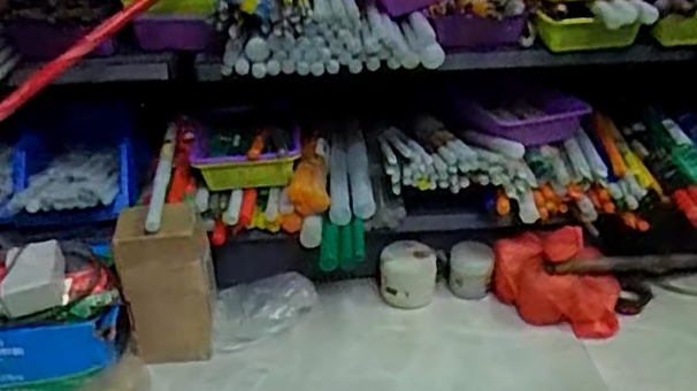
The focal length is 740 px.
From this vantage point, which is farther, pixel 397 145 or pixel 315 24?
pixel 397 145

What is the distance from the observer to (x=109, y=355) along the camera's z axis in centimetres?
122.8

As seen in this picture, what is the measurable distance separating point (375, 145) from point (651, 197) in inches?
18.37

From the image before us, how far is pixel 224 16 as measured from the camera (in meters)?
1.119

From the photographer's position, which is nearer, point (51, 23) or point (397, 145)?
point (51, 23)

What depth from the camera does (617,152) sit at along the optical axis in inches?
50.75

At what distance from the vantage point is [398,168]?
125.0 cm

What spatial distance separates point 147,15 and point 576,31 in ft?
2.126

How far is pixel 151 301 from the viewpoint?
1.200 m

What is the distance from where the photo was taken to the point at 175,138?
1.348 metres

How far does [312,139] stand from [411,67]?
222mm

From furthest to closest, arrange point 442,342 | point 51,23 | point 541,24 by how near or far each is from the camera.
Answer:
1. point 442,342
2. point 541,24
3. point 51,23

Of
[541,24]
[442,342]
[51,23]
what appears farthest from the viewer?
[442,342]

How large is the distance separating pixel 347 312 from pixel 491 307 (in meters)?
0.255

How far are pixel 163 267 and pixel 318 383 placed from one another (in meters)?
0.305

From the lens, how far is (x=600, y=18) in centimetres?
113.2

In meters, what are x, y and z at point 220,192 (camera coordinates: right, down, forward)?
(-0.228, -0.005, 1.323)

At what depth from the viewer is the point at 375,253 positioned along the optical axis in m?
1.321

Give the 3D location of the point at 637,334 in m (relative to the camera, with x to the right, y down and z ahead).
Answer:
(0.488, 0.234, 1.256)

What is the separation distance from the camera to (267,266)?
1.334m

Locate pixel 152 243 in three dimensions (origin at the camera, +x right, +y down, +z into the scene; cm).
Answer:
(-30.1, 7.3, 114.3)

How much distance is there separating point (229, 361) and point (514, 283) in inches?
19.77

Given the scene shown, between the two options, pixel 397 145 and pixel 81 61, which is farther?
pixel 397 145
